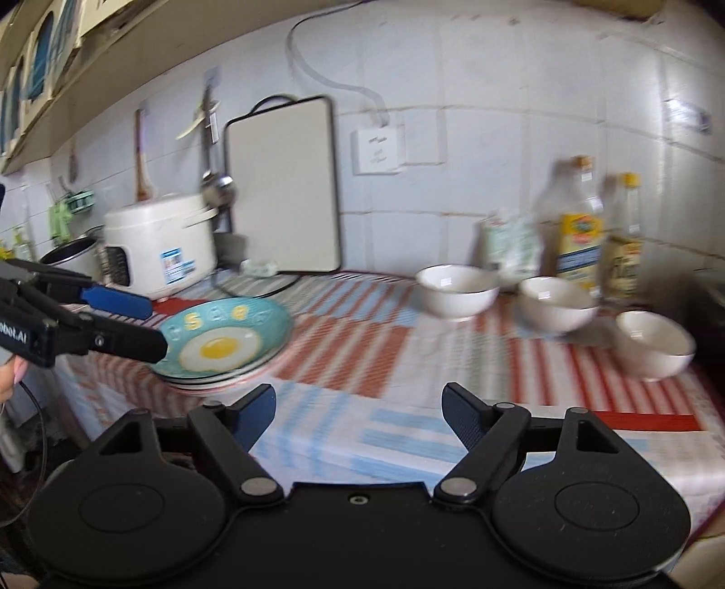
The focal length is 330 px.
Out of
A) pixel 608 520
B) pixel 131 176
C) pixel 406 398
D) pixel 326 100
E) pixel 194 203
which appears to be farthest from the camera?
pixel 131 176

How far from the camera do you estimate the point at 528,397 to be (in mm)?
324

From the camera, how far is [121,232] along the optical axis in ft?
1.797

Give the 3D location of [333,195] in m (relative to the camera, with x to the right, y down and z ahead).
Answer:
(-0.046, -0.229, 0.626)

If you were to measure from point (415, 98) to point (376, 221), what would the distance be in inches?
10.21

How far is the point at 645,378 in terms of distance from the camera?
30.6 centimetres

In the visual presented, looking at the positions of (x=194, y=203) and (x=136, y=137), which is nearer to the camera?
(x=194, y=203)

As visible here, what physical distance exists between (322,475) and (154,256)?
543 mm

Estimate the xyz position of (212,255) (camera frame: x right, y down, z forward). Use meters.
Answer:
(-0.344, -0.140, 0.746)

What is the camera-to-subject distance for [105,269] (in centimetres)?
65.6

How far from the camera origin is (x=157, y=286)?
610 millimetres

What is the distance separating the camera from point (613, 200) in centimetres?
46.1

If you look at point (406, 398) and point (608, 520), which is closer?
point (608, 520)

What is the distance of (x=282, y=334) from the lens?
39.9cm

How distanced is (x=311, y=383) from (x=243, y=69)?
70.6 cm

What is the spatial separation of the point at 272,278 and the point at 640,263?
76.6 cm

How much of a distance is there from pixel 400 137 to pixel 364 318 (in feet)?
1.137

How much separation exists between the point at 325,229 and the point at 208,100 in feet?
1.449

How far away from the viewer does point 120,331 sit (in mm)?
141

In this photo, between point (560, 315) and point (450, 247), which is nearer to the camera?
point (560, 315)

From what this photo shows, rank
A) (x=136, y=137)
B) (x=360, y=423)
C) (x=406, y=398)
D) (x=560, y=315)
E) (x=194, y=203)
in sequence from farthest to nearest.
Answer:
(x=136, y=137), (x=194, y=203), (x=560, y=315), (x=406, y=398), (x=360, y=423)

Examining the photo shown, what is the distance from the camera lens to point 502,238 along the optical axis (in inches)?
21.86

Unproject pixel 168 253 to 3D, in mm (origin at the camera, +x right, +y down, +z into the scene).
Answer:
(-387, -125, 611)
